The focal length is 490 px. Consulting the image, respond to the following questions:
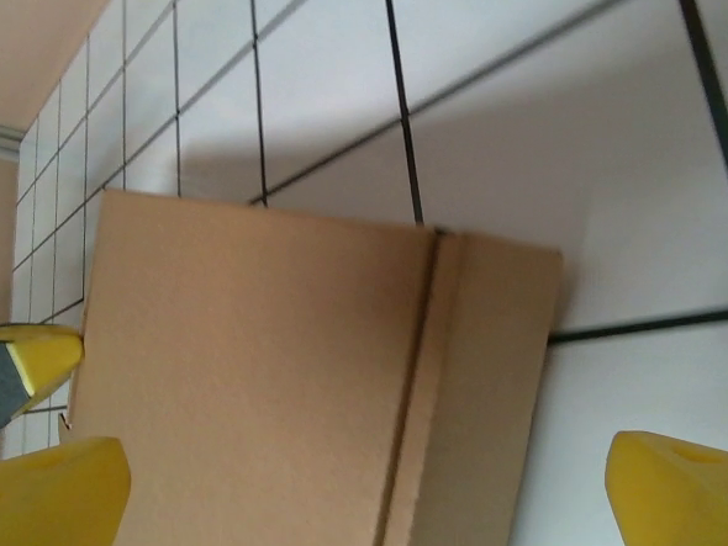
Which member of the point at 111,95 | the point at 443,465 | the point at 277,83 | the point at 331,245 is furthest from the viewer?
the point at 111,95

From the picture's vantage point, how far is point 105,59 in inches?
19.02

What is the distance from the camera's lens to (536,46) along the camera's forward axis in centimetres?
16.9

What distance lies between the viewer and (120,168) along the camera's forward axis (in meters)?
0.43

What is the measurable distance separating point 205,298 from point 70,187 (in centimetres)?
44.2

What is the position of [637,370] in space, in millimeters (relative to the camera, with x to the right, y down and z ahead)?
(77, 28, 138)

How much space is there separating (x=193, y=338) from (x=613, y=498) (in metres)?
0.15

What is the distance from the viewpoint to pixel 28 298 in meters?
0.61

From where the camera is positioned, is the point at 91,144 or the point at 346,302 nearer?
the point at 346,302

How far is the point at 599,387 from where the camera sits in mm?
144

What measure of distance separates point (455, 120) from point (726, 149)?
0.09 m

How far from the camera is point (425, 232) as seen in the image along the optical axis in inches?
4.36

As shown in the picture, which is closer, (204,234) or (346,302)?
(346,302)

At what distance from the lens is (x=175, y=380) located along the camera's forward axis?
198 mm

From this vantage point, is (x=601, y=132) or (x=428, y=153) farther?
(x=428, y=153)

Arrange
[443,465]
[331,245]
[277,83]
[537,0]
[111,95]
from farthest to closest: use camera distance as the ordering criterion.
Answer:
[111,95]
[277,83]
[537,0]
[331,245]
[443,465]

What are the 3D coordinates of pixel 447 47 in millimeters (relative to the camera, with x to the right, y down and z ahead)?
(33, -90, 195)

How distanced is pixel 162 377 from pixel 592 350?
6.64 inches

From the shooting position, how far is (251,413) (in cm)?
15.5

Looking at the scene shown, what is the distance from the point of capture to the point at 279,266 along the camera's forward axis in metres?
0.15

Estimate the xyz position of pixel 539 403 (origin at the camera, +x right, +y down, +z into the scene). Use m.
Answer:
(0.056, 0.042, 0.156)

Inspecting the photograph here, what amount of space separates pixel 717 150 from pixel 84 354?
1.092 feet
